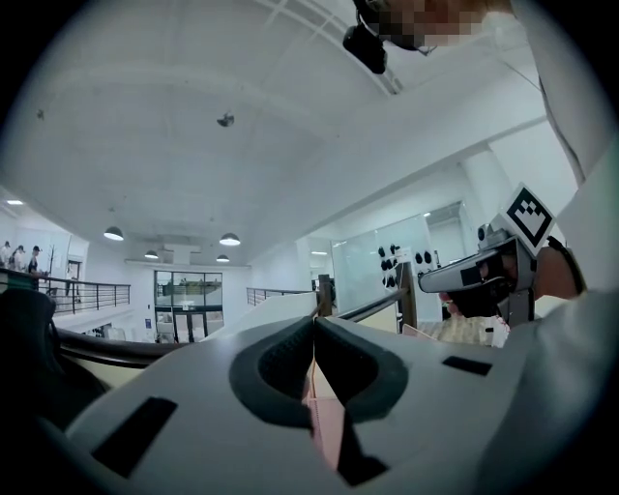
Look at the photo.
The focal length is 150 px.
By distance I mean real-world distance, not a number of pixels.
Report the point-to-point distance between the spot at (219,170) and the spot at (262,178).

about 103cm

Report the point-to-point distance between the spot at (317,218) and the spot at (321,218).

about 10cm

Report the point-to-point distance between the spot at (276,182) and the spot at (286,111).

about 183cm

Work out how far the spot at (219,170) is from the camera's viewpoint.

about 276cm

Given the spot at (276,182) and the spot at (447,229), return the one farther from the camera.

the spot at (447,229)

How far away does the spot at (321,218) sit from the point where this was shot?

about 252cm

